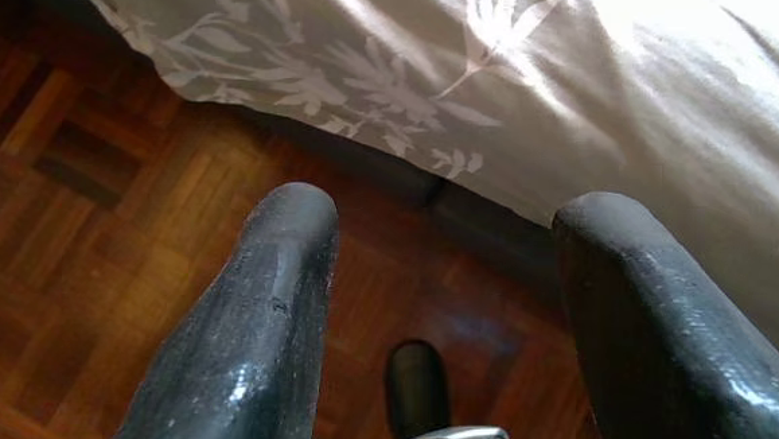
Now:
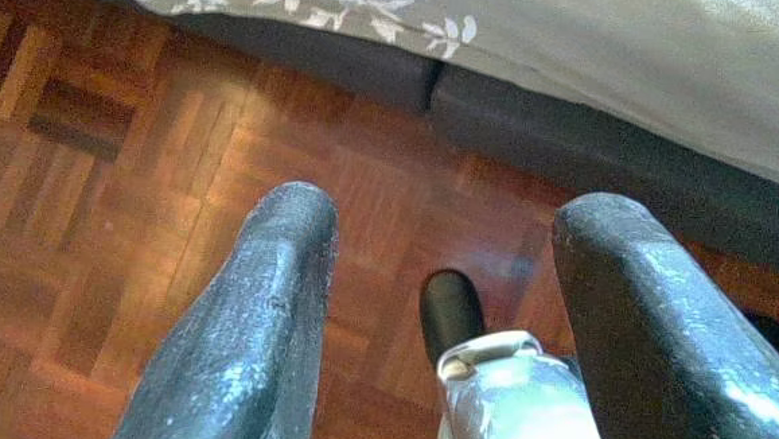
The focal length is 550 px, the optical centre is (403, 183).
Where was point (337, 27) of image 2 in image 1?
[351, 135]
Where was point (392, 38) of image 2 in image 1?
[401, 152]
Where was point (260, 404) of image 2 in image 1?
on the gripper
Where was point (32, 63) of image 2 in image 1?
[50, 105]
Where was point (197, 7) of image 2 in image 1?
[222, 99]
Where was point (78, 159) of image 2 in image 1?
[78, 203]
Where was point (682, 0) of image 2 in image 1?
[673, 189]
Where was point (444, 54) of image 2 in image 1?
[448, 174]
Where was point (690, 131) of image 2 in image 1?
hidden
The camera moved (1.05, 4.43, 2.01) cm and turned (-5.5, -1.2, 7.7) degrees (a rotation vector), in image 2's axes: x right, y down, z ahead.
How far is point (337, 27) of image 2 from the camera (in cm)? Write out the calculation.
In image 1: (351, 135)
Lens distortion: small
Without the rotation = (351, 135) rotated by (5.5, 1.2, -7.7) degrees = (352, 88)
Parallax in y = 88 − 27 = 61 px
Pixels from centre = 88 − 183 = -95 px
Depth = (focal length × move down − pixels from centre × move ahead) / parallax = (550 × 4.43 − (-95) × 2.01) / 61 = (2436.5 − (-190.95)) / 61 = 2627.45 / 61 = 43.1 cm
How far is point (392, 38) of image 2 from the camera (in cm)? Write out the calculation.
In image 1: (401, 152)
Lens distortion: small
Without the rotation = (401, 152) rotated by (5.5, 1.2, -7.7) degrees = (405, 99)
Parallax in y = 99 − 38 = 61 px
Pixels from centre = 99 − 183 = -84 px
Depth = (focal length × move down − pixels from centre × move ahead) / parallax = (550 × 4.43 − (-84) × 2.01) / 61 = (2436.5 − (-168.84)) / 61 = 2605.34 / 61 = 42.7 cm
